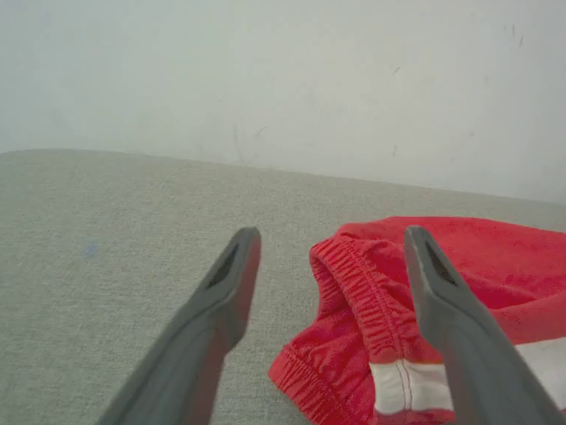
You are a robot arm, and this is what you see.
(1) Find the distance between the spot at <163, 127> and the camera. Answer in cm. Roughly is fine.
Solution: 63 cm
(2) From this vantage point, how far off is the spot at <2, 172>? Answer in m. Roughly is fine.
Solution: 0.44 m
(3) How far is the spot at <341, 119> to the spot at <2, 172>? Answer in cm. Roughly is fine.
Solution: 44 cm
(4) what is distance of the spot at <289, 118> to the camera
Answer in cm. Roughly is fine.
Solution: 60 cm
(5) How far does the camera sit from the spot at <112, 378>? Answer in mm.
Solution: 216 mm
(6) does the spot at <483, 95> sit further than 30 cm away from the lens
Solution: Yes
